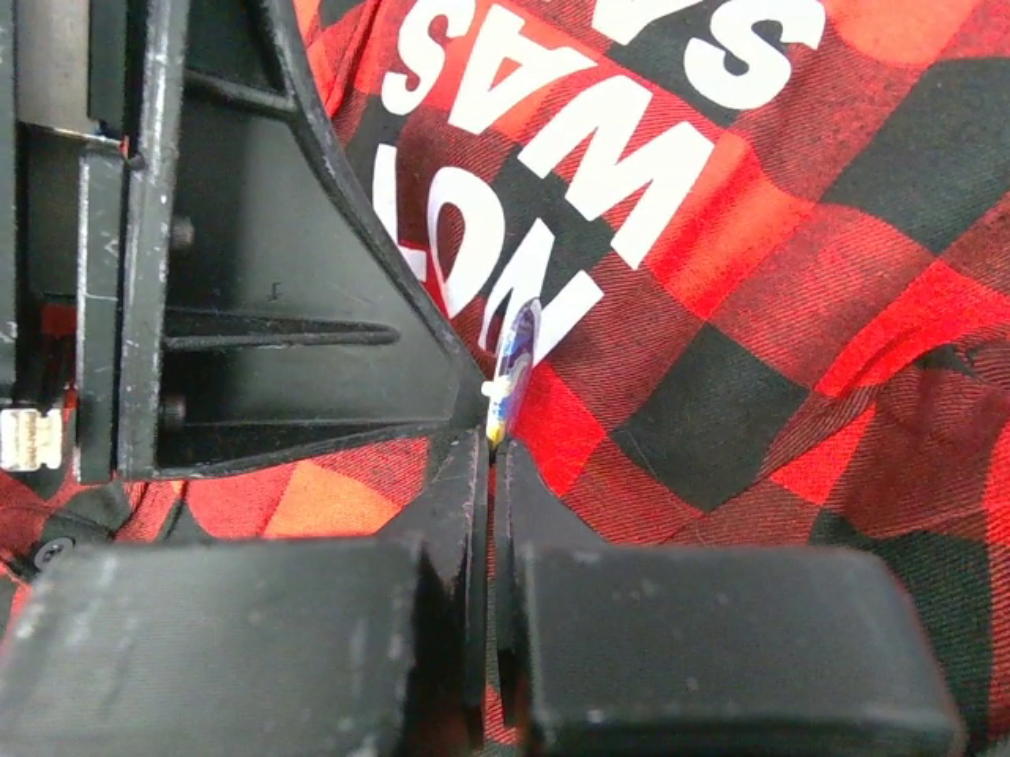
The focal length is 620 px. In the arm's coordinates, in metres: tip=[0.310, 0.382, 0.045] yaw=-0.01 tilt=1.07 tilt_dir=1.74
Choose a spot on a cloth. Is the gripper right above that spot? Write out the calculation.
Cloth: pixel (745, 196)
Where the gripper would land: (518, 455)
Gap right in the image ≈ 0.061 m
Gap up in the image ≈ 0.064 m
Image right, in the arm's axes = (cos(yaw), sin(yaw)) = (cos(-0.01), sin(-0.01)) = (1.000, -0.010)
Image up, in the arm's axes = (-sin(yaw), cos(yaw)) = (0.010, 1.000)
Move = gap right × image right + gap up × image up = 0.061 × (1.000, -0.010) + 0.064 × (0.010, 1.000) = (0.062, 0.063) m
Target = tip + move = (0.310, 0.382) + (0.062, 0.063) = (0.372, 0.445) m
Length of the move = √(0.062² + 0.063²) = 0.088 m
Lined up (within 0.02 m)? 0.088 ≥ 0.02, so no
